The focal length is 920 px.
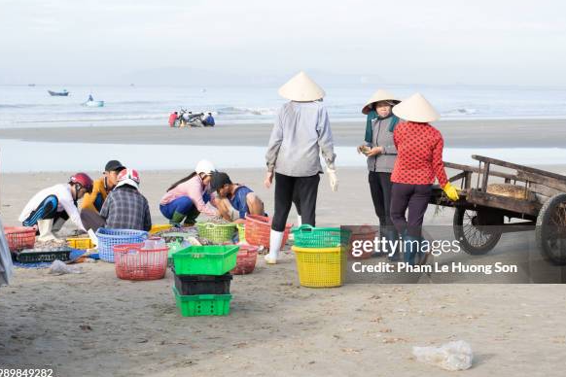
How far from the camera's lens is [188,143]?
31.8 metres

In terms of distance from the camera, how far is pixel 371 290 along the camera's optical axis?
351 inches

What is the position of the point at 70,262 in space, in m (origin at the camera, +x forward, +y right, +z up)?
(10.15, -2.35, -0.82)

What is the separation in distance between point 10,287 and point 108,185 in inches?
111

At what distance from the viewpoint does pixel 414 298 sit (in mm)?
8487

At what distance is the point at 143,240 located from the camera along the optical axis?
9858 millimetres

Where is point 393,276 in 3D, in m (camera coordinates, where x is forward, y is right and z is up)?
(9.49, 1.14, -0.91)

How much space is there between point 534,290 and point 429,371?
318 centimetres

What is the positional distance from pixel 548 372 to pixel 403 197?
3410 millimetres

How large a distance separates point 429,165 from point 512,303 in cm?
164

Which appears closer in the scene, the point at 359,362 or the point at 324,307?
the point at 359,362

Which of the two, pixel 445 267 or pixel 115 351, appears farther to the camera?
pixel 445 267

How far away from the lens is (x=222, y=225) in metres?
11.0

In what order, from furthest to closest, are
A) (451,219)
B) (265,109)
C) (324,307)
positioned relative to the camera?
(265,109) > (451,219) > (324,307)

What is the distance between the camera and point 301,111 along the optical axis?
31.5ft

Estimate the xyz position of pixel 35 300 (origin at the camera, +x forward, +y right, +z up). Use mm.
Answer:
(8244, -2219, -1007)

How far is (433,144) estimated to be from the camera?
903 cm

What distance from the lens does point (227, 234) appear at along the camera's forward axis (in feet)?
36.5

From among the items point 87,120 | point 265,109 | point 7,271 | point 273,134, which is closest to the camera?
point 7,271

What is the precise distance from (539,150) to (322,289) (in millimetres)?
22413

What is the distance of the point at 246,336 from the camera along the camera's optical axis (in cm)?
710

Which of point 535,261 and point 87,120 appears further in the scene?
point 87,120

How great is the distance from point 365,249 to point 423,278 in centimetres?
102
